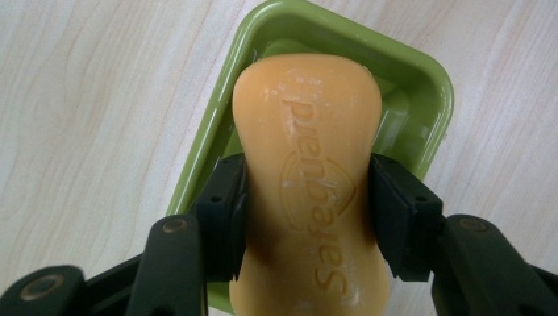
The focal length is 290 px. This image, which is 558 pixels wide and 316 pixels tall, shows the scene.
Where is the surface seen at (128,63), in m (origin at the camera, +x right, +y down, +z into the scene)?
(-0.076, -0.048, 0.144)

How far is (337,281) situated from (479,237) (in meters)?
0.034

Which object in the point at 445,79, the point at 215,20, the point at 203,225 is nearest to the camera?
the point at 203,225

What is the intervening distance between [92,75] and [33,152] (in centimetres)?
5.1

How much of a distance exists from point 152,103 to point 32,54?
0.064 m

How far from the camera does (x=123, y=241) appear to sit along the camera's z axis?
15.2 cm

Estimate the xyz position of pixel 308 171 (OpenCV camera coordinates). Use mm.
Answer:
(8, 4, 73)

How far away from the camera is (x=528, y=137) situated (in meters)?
0.153

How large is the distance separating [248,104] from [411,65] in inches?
2.92

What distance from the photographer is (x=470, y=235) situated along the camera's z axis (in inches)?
2.44

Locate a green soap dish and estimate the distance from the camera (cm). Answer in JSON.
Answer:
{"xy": [421, 99], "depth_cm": 12.2}

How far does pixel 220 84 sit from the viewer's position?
0.371 feet

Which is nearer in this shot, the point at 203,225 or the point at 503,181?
the point at 203,225

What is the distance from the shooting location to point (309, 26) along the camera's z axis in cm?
11.7

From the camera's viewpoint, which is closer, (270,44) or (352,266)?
(352,266)

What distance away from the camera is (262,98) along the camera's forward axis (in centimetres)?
7.5

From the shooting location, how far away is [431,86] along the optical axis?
115mm

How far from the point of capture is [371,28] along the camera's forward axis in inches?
5.76
